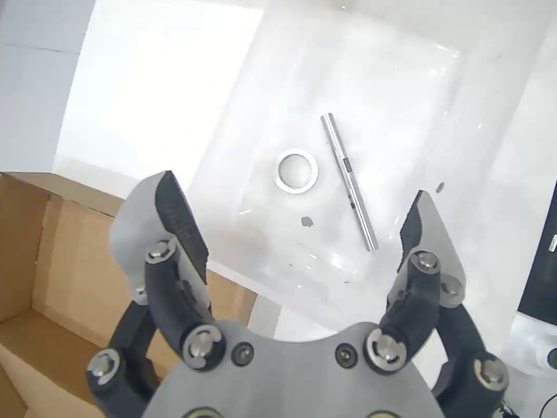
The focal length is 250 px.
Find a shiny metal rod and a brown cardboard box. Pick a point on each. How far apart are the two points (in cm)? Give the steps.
Shiny metal rod: at (343, 164), depth ≈ 26.7 cm
Brown cardboard box: at (54, 291), depth ≈ 32.4 cm
Difference across the image ≈ 41.6 cm
Depth difference = 32.4 − 26.7 = 5.7 cm
Distance = √(difference across the image² + depth difference²) = √(41.6² + 5.7²) = 42.0 cm
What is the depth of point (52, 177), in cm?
29.9
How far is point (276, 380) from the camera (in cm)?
5.4
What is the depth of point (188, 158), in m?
0.298
